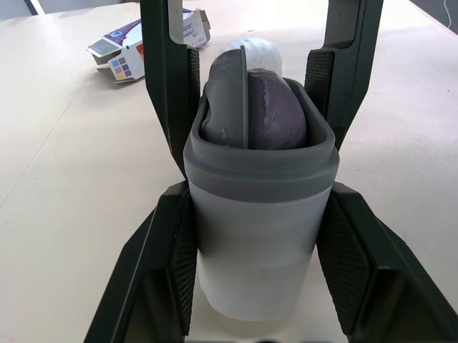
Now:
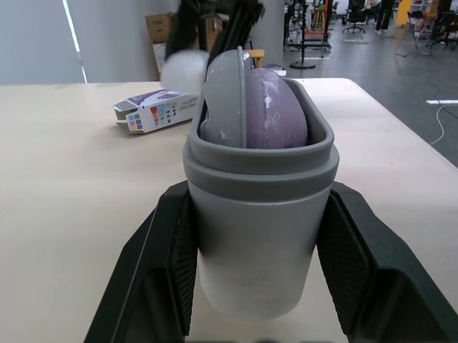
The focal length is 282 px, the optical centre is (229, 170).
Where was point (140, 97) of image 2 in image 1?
[120, 32]
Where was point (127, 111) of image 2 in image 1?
[108, 55]
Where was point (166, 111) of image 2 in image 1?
hidden
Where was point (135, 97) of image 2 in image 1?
[113, 33]
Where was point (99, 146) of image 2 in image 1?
[83, 103]
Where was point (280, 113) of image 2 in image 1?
moved
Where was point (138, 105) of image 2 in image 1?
[120, 45]
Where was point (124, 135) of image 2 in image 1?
[110, 85]
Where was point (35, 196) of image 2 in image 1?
[26, 183]
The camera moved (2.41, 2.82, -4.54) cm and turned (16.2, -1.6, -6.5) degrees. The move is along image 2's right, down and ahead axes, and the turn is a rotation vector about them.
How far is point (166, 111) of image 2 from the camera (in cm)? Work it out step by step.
Match in image 1: hidden, so can't triangulate
Estimated depth ~ 35.9 cm
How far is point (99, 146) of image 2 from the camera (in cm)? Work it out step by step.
Match in image 1: (83, 103)
Lens distortion: small
Without the rotation = (83, 103) rotated by (-16.2, 1.6, 6.5) degrees = (101, 169)
Disparity in y = 169 - 146 = 23 px
Pixels from centre = 169 - 170 = -1 px
Depth = (focal length * move down - pixels from centre * move ahead) / disparity = (282 * 2.82 - (-1) * (-4.54)) / 23 = (795.24 - 4.54) / 23 = 790.7 / 23 = 34.4 cm
